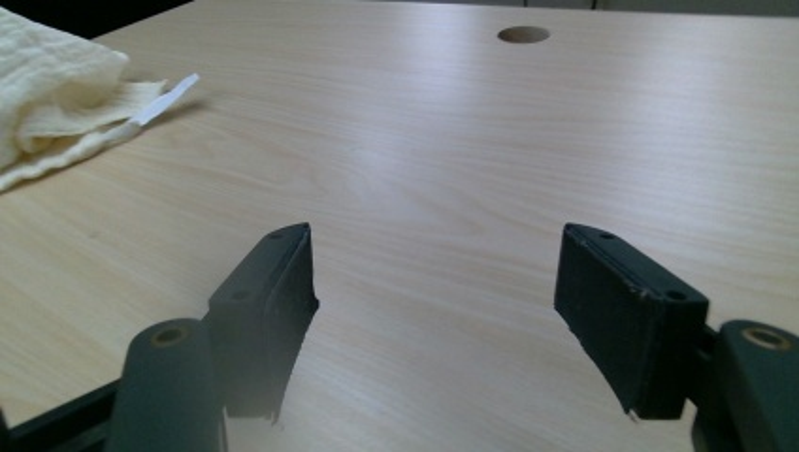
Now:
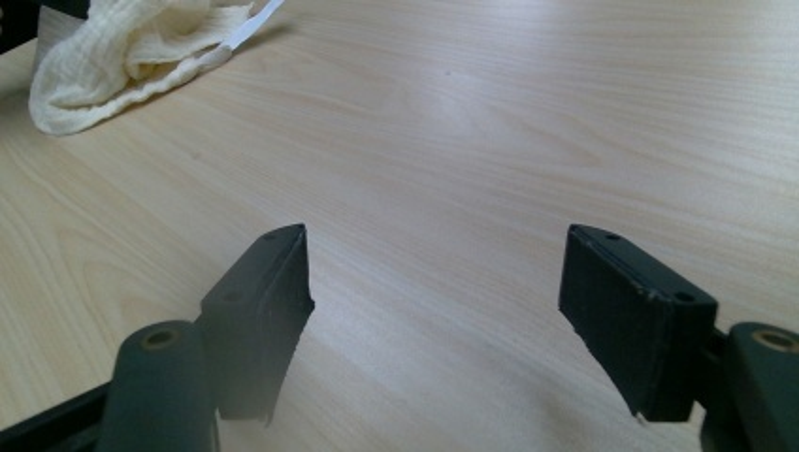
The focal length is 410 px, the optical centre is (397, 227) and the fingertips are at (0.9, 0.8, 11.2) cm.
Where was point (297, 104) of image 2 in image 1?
[206, 179]
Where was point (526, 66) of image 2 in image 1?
[421, 144]
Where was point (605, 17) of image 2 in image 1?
[489, 102]
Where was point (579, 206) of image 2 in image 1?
[464, 271]
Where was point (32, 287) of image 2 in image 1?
out of view
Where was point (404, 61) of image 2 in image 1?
[312, 138]
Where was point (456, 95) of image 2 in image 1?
[359, 170]
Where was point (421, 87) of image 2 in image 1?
[327, 163]
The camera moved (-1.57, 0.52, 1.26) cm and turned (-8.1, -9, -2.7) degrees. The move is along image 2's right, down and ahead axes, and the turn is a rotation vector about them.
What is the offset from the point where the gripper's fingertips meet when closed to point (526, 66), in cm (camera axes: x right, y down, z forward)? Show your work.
Same point in image 1: (421, 144)
Lens distortion: small
With the camera's turn undone = (421, 144) rotated by (8.1, 9, 2.7) degrees = (495, 82)
Disparity in x = 495 - 526 = -31 px
Pixels from centre = 495 - 397 = 98 px
Depth = (focal length * move right - pixels from centre * move ahead) / disparity = (410 * (-1.57) - 98 * 1.26) / (-31) = (-643.7 - 123.48) / (-31) = -767.18 / (-31) = 24.7 cm
Right of the camera = (x - centre x) * depth / focal length = (526 - 397) * 24.7 / 410 = 7.8 cm
Down from the camera = (y - centre y) * depth / focal length = (66 - 227) * 24.7 / 410 = -9.7 cm
From the fingertips = (right, down, depth) - fingertips = (7.8, -9.7, 24.7) - (0.9, 0.8, 11.2) = (6.9, -10.5, 13.5) cm
Would the fingertips close on that exact spot? no
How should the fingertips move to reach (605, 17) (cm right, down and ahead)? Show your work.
Same point in image 1: (489, 102)
Lens distortion: small, but the parallax is too slight for a reliable depth
Depth ≈ 25.7 cm
Right of the camera ≈ 13.2 cm
Down from the camera ≈ -13.3 cm
From the fingertips = (right, down, depth) - fingertips = (13.2, -13.3, 25.7) - (0.9, 0.8, 11.2) = (12.3, -14.1, 14.5) cm
Would the fingertips close on that exact spot? no
